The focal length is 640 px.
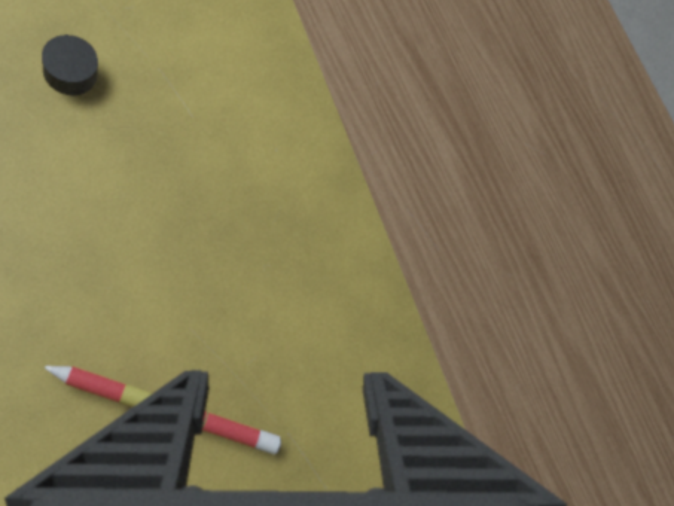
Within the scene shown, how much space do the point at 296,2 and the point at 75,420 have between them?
240 mm

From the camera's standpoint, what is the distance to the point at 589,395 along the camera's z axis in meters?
0.34

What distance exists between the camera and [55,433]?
0.780 feet

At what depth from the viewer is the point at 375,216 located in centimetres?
32.3

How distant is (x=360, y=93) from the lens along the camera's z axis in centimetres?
34.4

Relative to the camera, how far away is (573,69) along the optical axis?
1.347ft

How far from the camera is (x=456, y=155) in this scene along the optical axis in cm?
35.6

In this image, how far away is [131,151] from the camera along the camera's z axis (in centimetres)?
28.4

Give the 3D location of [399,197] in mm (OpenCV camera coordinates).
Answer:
(32, -29, 334)

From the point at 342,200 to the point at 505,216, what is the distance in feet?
0.31

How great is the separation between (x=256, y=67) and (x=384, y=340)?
15.0 centimetres

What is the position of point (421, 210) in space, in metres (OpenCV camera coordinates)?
(0.043, -0.022, 0.336)

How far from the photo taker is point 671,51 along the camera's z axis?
1.54 metres

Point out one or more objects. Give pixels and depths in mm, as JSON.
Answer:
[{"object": "cap", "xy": [69, 64], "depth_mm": 273}, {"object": "pen", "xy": [134, 395], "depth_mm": 246}]
